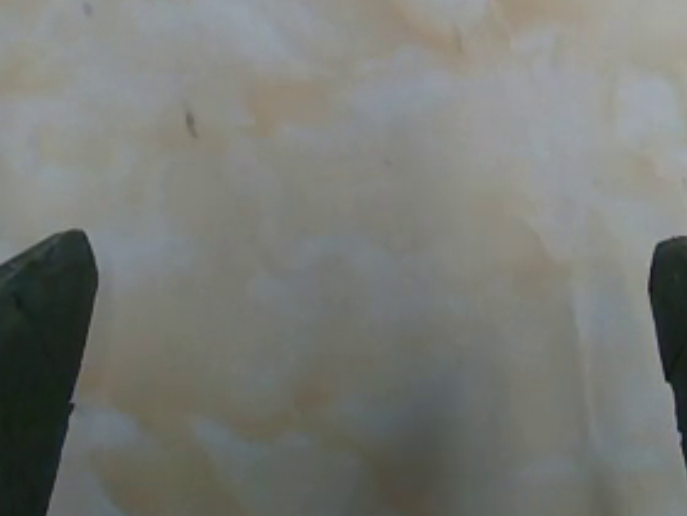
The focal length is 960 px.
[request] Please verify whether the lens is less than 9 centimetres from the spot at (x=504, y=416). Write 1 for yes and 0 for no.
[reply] 0
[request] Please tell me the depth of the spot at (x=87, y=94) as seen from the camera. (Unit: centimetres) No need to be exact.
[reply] 19 centimetres.
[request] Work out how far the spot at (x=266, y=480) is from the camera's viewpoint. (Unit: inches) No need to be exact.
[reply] 6 inches.
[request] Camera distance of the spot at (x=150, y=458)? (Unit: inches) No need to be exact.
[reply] 6 inches.
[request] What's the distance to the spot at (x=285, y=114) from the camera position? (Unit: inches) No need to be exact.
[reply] 7 inches.
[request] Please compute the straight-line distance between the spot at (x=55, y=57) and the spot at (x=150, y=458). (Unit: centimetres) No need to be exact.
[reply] 8 centimetres.
